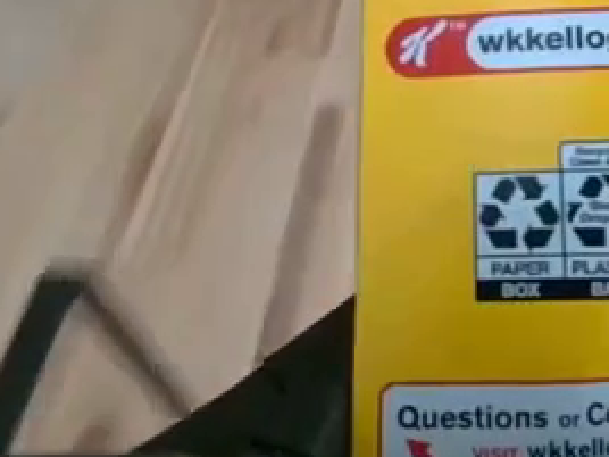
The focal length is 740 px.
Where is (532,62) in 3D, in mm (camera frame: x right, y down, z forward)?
(23, -17, 72)

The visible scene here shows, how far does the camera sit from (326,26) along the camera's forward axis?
1.675 ft

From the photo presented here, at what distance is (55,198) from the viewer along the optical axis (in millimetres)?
460

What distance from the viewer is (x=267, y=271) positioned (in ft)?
1.352

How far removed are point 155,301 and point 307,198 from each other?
9.8cm

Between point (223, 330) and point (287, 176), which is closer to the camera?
point (223, 330)

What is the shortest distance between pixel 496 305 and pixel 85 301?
375 mm

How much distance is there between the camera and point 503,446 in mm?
67

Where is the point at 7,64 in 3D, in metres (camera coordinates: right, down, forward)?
(-0.190, -0.109, 0.526)

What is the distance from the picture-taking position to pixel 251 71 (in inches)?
19.52

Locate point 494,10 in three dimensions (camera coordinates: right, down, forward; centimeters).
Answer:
(2.0, -2.3, 7.5)

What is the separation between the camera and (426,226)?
7.3cm

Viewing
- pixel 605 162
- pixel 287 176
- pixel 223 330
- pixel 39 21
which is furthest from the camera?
pixel 39 21

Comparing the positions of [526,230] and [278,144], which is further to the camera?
[278,144]

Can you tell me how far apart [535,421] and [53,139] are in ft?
1.502

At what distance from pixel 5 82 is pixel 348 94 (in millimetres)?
222

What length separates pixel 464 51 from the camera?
0.245 ft

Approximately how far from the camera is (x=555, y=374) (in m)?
0.067

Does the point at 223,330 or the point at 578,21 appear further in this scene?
the point at 223,330

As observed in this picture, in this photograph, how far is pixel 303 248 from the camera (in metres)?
0.417

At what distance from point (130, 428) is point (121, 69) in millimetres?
242

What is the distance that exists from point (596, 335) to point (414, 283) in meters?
0.018

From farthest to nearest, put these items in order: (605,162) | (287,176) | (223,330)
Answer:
(287,176), (223,330), (605,162)
